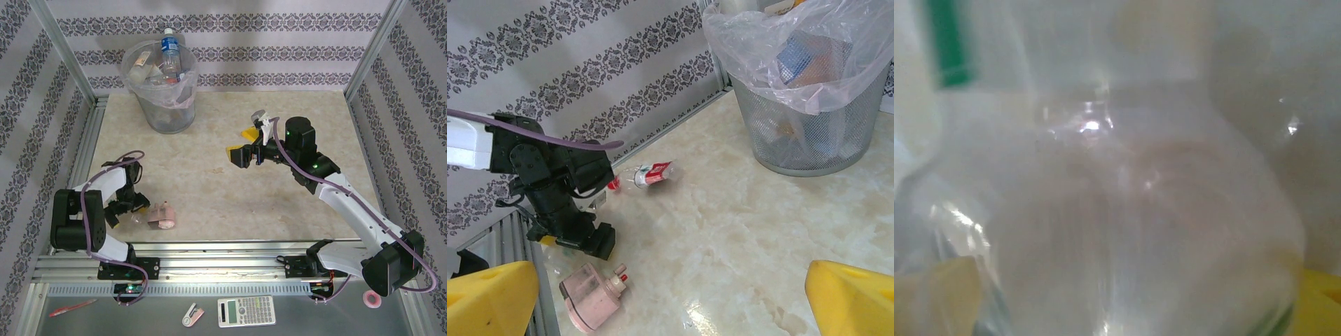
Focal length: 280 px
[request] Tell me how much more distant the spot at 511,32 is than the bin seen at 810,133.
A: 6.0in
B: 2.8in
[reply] A: 6.0in
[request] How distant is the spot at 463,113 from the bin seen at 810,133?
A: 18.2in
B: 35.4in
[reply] A: 18.2in
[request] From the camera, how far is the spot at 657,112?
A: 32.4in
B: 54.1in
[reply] A: 32.4in
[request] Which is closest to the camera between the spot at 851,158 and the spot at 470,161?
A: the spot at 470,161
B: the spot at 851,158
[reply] A: the spot at 470,161
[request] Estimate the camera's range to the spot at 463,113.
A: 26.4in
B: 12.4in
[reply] B: 12.4in
